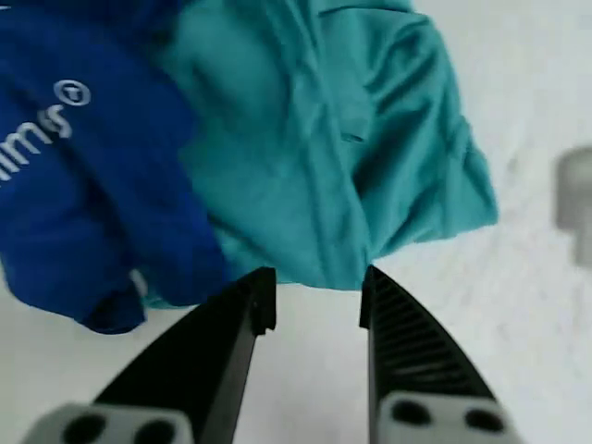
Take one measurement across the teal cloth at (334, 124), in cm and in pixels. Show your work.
True span ≈ 13.7 cm
Endpoints: (190, 176), (455, 81)
Span in the image = √((455 − 190)² + (176 − 81)²) = 282 px
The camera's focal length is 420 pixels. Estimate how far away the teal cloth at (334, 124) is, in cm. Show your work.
Depth = focal length × true span / span in the image = 420 × 13.7 / 282 = 20.4 cm
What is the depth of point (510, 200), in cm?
21.3
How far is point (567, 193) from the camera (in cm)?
21.1
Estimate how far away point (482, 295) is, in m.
0.218
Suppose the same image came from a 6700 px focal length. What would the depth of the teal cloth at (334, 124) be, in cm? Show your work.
Depth = focal length × true span / span in the image = 6700 × 13.7 / 282 = 325.5 cm
